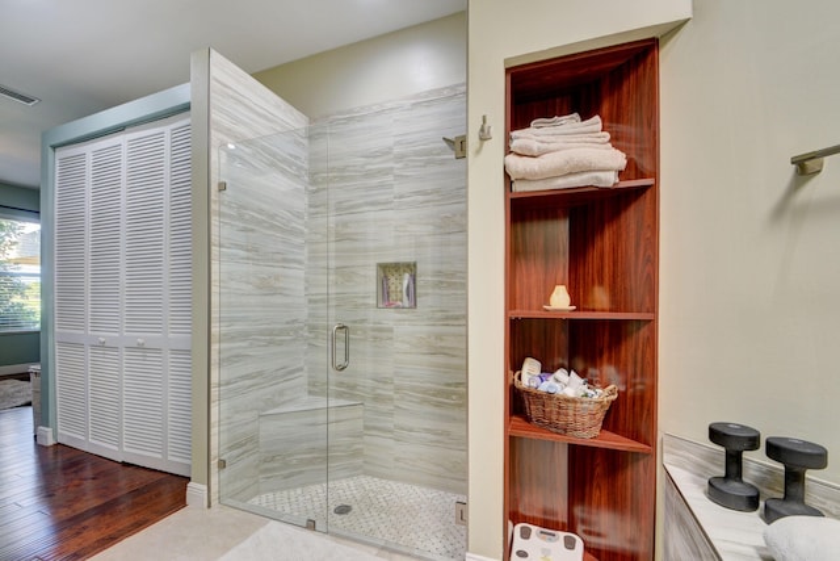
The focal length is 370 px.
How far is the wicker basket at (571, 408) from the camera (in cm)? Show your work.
Endpoints: (513, 380), (618, 395)
Real size ~ 38.6 cm
Size in pixels = sqrt((618 - 513)**2 + (395 - 380)**2) = 106 px
Distance = focal length * real size / size in pixels = 370 * 38.6 / 106 = 134.7 cm
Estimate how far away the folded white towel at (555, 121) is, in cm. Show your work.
Endpoints: (529, 124), (580, 117)
Real size ~ 20.0 cm
Size in pixels = sqrt((580 - 529)**2 + (124 - 117)**2) = 51 px
Distance = focal length * real size / size in pixels = 370 * 20.0 / 51 = 145.1 cm
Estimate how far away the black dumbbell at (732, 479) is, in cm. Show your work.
Endpoints: (735, 422), (734, 510)
Real size ~ 24.3 cm
Size in pixels = sqrt((735 - 734)**2 + (510 - 422)**2) = 88 px
Distance = focal length * real size / size in pixels = 370 * 24.3 / 88 = 102.2 cm
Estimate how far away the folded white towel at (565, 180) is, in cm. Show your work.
Endpoints: (511, 184), (618, 178)
Real size ~ 38.8 cm
Size in pixels = sqrt((618 - 511)**2 + (184 - 178)**2) = 107 px
Distance = focal length * real size / size in pixels = 370 * 38.8 / 107 = 134.2 cm
